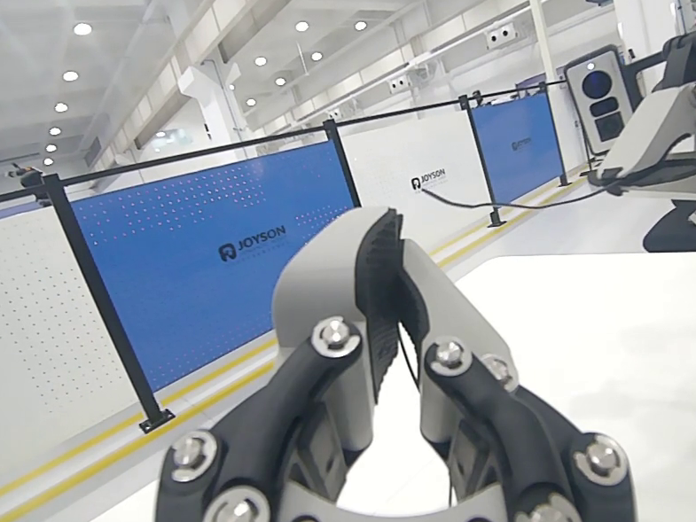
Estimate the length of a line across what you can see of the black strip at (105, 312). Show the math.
Real size ≈ 113.4 cm
Edges: (43, 183), (159, 425)
Size in pixels = √((159 - 43)² + (425 - 183)²) = 268 px
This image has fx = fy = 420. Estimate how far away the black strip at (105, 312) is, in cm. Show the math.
Distance = focal length · real size / size in pixels = 420 · 113.4 / 268 = 177.7 cm
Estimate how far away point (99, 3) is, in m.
4.737
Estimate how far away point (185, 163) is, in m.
2.286
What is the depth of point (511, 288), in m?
0.674
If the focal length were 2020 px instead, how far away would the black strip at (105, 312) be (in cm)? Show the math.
Distance = focal length · real size / size in pixels = 2020 · 113.4 / 268 = 854.7 cm
